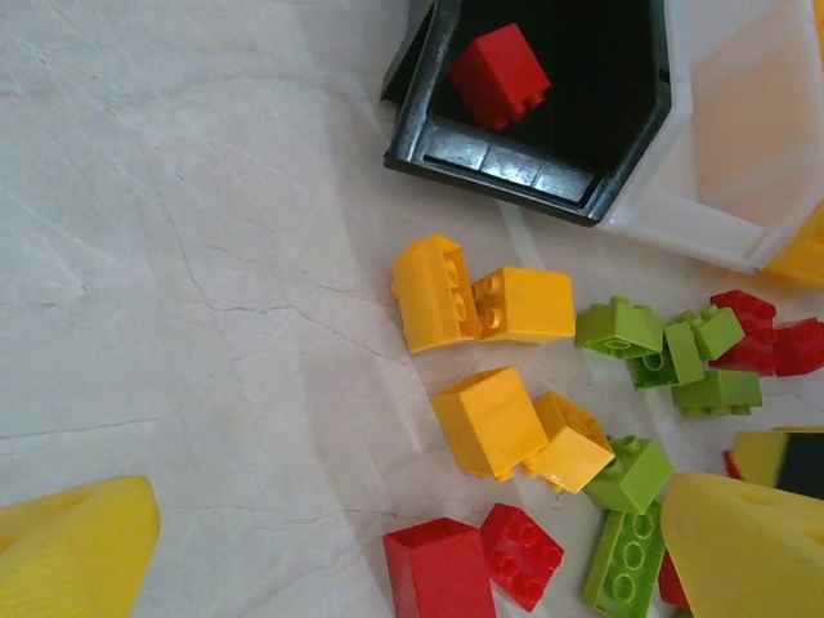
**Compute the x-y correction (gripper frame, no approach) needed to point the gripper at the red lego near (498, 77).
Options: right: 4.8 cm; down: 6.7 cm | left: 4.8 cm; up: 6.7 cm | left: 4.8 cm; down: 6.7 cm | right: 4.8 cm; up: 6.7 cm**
right: 4.8 cm; up: 6.7 cm

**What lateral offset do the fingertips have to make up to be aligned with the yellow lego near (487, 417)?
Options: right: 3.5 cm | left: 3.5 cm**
right: 3.5 cm

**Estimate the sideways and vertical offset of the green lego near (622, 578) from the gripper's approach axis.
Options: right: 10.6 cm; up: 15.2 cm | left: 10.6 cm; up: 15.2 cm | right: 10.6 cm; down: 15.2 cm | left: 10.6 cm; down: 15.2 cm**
right: 10.6 cm; down: 15.2 cm

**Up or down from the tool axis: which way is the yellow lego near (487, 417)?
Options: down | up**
down

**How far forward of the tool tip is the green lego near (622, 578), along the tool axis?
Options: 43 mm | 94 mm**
94 mm

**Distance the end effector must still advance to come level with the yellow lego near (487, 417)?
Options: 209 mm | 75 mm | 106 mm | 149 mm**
106 mm

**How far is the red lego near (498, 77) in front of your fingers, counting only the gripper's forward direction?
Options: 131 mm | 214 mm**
214 mm

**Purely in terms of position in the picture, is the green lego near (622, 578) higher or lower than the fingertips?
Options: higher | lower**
lower

